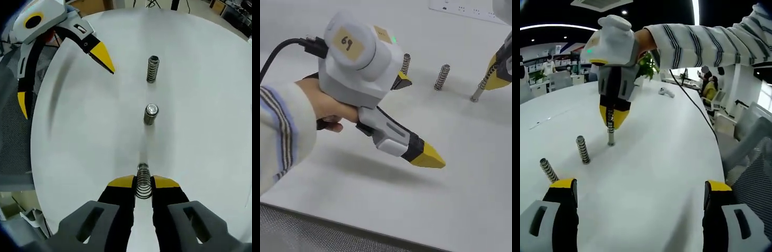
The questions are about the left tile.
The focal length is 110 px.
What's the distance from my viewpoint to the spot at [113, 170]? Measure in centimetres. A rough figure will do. 16cm
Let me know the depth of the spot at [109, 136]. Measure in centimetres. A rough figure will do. 17cm
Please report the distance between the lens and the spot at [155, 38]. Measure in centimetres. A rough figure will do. 20cm
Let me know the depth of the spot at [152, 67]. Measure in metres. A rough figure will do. 0.14m
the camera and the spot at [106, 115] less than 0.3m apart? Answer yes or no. yes
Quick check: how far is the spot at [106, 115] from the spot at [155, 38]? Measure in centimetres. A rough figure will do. 22cm
